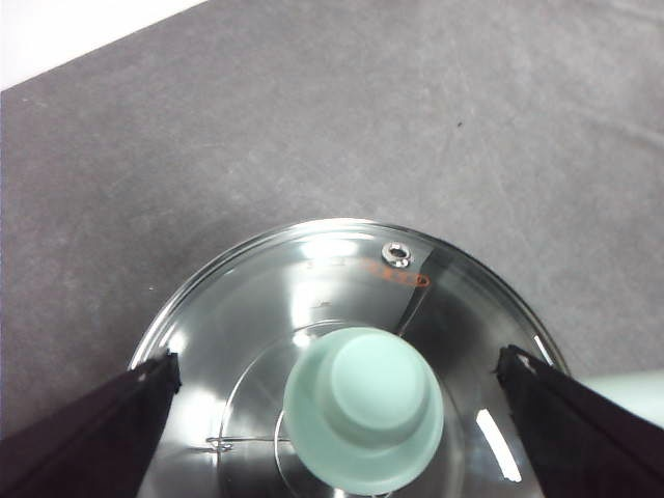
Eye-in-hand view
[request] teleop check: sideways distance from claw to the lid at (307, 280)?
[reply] 0.015 m left
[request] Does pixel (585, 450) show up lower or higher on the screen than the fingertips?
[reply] lower
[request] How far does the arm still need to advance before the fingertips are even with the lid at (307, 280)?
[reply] 0.085 m
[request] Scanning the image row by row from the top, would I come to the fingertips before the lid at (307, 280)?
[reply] no
